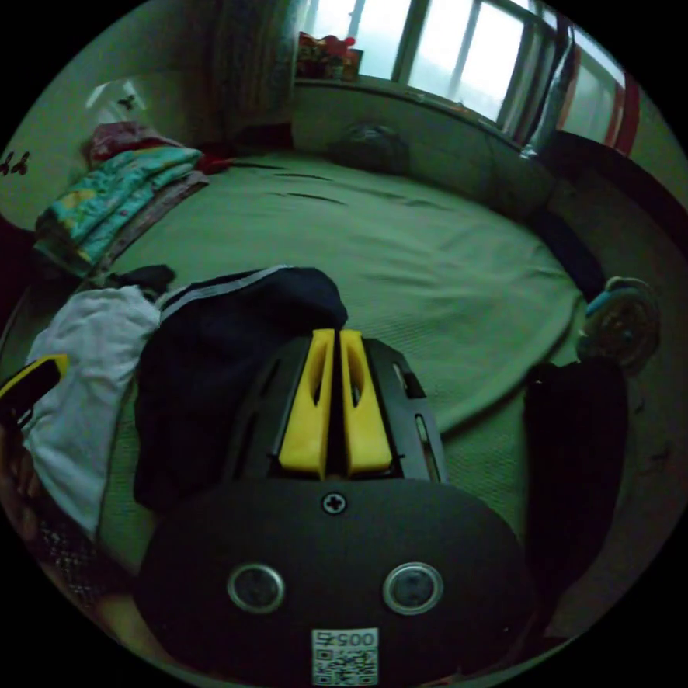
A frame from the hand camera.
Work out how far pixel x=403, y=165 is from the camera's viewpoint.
887 millimetres
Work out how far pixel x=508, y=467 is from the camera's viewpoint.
232 millimetres
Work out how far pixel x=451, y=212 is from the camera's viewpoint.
705 millimetres
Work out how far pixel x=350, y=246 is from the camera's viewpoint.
428 millimetres
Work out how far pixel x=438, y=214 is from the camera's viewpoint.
658 millimetres
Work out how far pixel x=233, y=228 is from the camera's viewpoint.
420 millimetres
